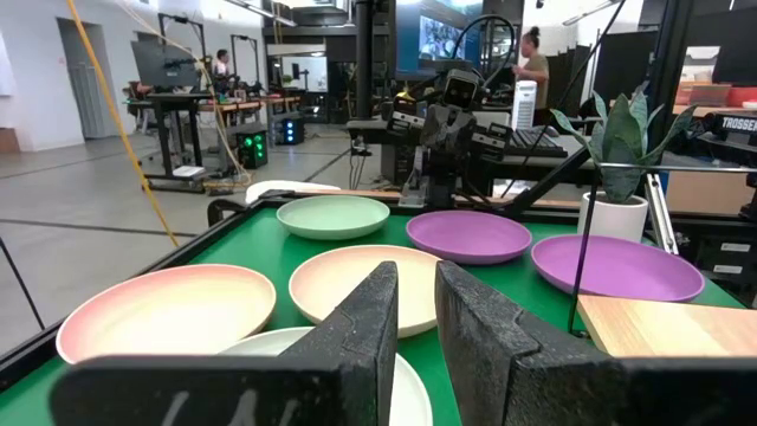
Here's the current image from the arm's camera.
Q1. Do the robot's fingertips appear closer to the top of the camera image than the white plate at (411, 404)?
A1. Yes.

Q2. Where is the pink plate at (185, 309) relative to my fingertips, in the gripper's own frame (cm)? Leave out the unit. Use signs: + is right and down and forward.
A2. [-23.2, 18.8, 26.9]

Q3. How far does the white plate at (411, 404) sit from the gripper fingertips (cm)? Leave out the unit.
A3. 21.1

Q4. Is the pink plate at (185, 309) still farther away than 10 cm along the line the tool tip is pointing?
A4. Yes.

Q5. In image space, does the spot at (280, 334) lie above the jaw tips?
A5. No.

